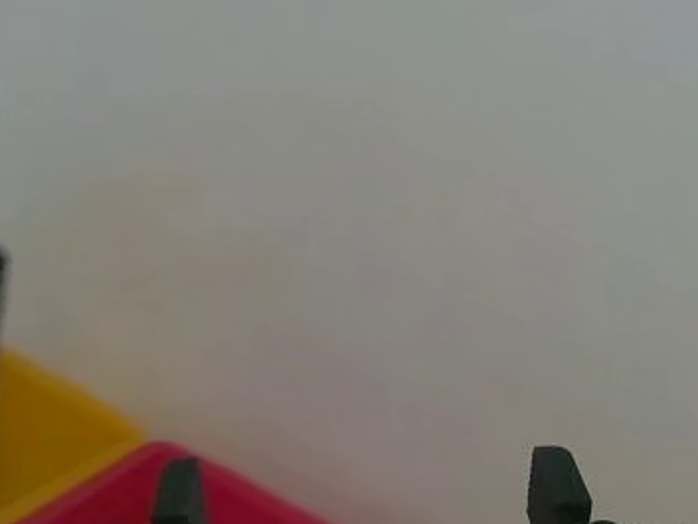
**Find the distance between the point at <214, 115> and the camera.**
around 17.5 inches

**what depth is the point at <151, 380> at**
around 19.6 inches

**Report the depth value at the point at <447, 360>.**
around 16.6 inches

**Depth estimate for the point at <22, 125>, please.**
around 19.5 inches

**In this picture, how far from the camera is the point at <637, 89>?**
around 13.9 inches

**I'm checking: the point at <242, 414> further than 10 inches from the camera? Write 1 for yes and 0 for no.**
1

